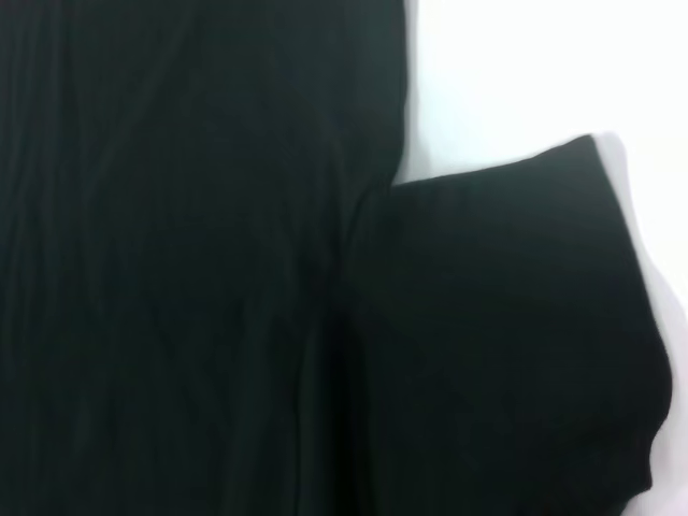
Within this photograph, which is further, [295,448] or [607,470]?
[295,448]

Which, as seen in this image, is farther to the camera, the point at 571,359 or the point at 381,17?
the point at 381,17

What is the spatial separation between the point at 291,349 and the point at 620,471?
4.85 inches

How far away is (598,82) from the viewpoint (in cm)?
22.4

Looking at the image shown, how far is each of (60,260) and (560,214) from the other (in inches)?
10.17

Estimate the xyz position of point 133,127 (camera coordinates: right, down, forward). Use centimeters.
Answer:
(-11.4, -7.0, 34.6)

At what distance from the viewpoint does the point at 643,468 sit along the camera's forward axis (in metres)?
0.189

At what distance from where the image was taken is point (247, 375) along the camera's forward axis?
10.39 inches

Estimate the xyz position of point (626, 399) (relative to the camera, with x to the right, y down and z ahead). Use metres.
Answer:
(0.081, 0.041, 0.194)

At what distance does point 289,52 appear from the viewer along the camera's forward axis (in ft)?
0.986

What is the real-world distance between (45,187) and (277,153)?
0.165 meters

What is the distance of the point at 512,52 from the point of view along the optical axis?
24.5 centimetres

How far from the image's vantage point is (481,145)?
241mm

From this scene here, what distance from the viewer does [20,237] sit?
37.2 centimetres

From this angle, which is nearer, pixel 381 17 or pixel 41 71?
pixel 381 17

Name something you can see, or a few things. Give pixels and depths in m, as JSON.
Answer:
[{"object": "sleeve", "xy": [506, 321], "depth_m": 0.218}]

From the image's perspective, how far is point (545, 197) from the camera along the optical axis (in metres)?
0.222

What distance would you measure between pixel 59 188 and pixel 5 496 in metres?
0.162
